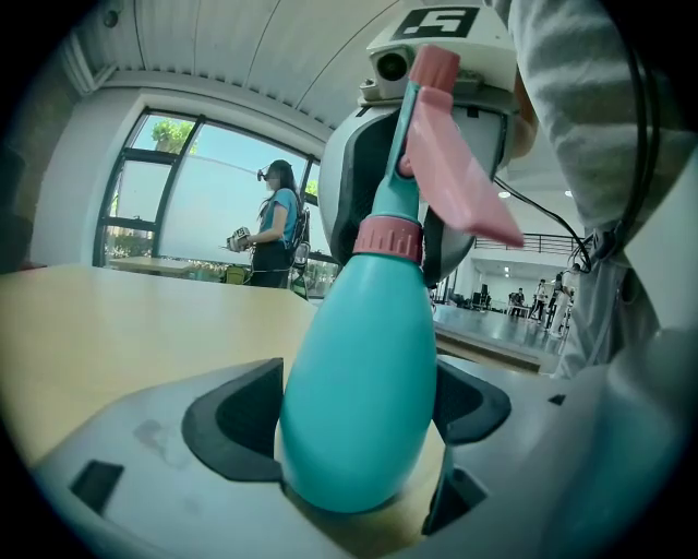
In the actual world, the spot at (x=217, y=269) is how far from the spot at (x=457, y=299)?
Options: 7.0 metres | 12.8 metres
7.0 metres

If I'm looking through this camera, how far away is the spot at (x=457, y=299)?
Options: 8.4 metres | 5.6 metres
5.6 metres

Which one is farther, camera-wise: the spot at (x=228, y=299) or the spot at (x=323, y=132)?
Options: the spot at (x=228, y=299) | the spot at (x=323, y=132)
the spot at (x=323, y=132)

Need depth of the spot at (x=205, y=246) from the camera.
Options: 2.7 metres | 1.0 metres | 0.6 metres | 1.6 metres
1.6 metres

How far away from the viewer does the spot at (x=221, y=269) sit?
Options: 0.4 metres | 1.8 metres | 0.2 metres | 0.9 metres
1.8 metres

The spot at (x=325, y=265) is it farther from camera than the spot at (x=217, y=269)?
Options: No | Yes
Yes

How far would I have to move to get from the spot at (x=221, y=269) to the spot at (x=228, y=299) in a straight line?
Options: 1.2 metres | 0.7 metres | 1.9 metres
1.9 metres

